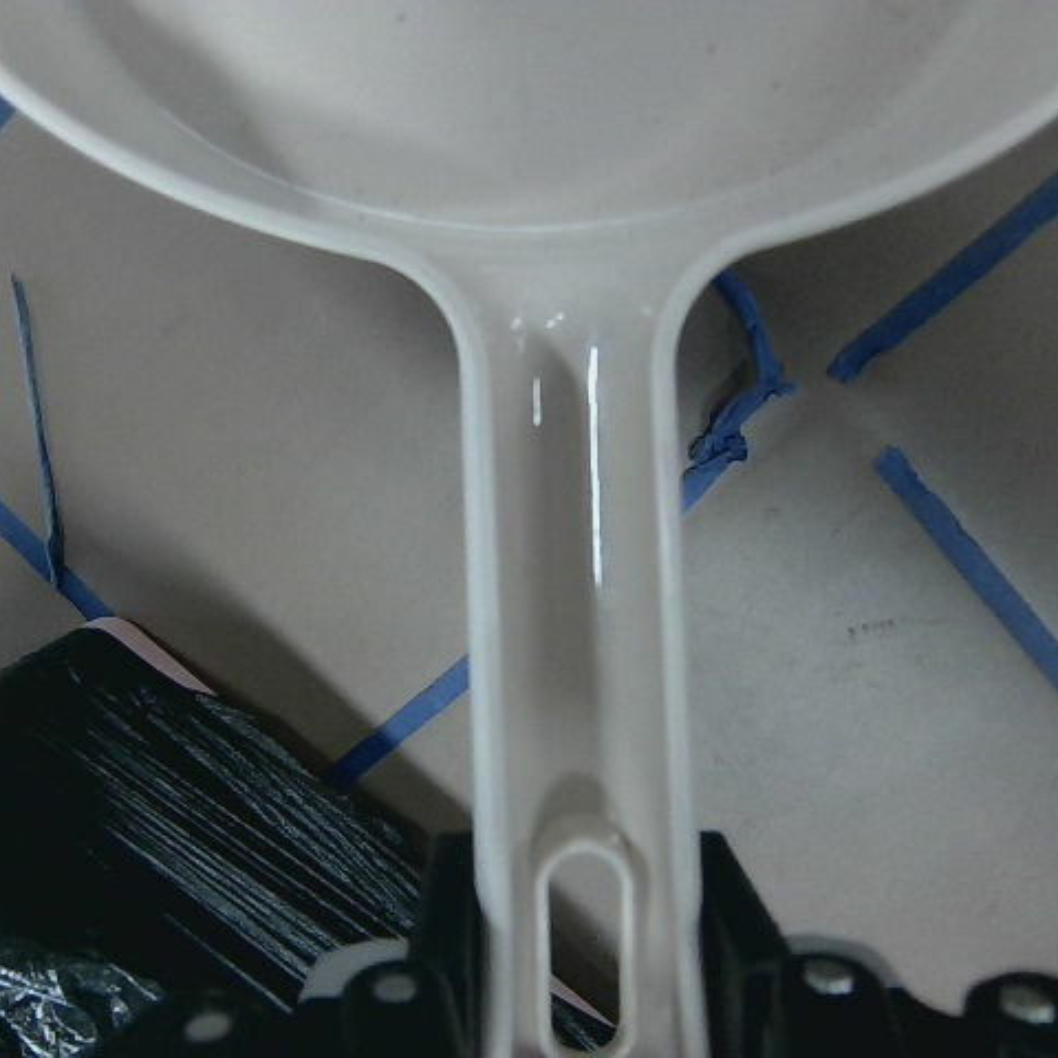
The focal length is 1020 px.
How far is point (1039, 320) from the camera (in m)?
0.31
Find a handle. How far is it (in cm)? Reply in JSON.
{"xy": [567, 362], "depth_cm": 15.8}
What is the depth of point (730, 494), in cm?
33.2
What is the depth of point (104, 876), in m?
0.26
